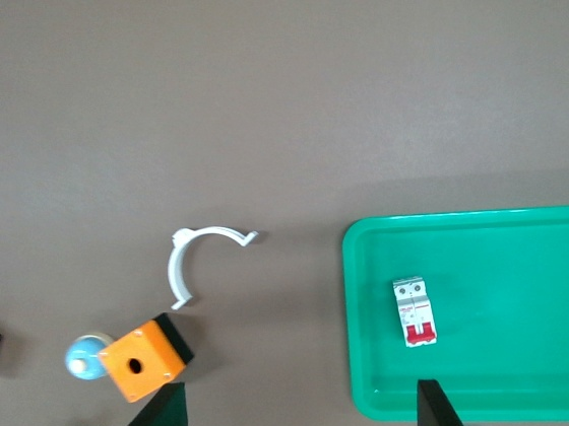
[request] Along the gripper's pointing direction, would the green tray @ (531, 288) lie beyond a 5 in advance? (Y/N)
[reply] Y
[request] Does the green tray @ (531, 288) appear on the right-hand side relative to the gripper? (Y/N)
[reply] Y
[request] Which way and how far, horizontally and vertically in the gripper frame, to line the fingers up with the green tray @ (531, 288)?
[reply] 10.4 in to the right / 1.2 in down
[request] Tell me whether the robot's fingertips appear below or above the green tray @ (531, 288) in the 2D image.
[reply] below
